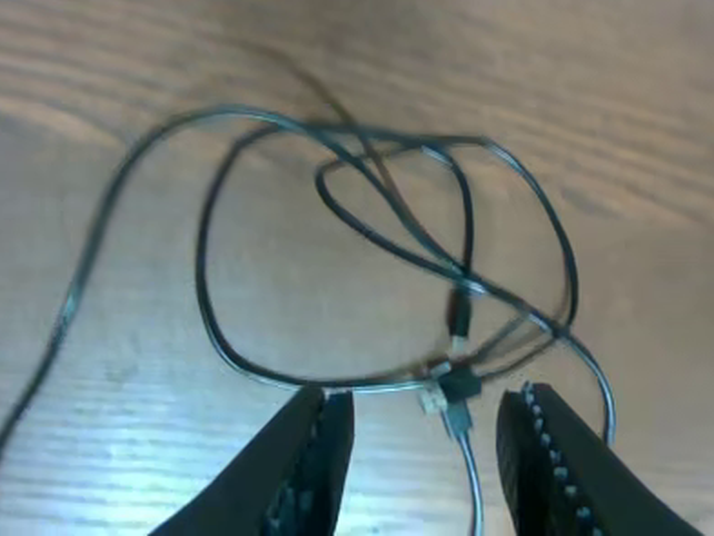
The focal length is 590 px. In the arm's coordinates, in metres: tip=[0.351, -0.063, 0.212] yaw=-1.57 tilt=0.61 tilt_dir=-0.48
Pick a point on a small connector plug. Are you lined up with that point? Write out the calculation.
Small connector plug: at (460, 306)
Spot straight below the gripper: (290, 305)
Gap right in the picture ≈ 0.094 m
Gap up in the picture ≈ -0.002 m
Picture right, in the arm's axes = (cos(yaw), sin(yaw)) = (cos(-1.57), sin(-1.57)) = (0.001, -1.000)
Picture up, in the arm's axes = (-sin(yaw), cos(yaw)) = (1.000, 0.001)
Move = gap right × picture right + gap up × picture up = 0.094 × (0.001, -1.000) + (-0.002) × (1.000, 0.001) = (-0.002, -0.094) m
New position = tip + move = (0.351, -0.063) + (-0.002, -0.094) = (0.349, -0.157) m
Distance to move = √((-0.002)² + (-0.094)²) = 0.094 m
Lined up (within 0.02 m)? 0.094 ≥ 0.02, so no
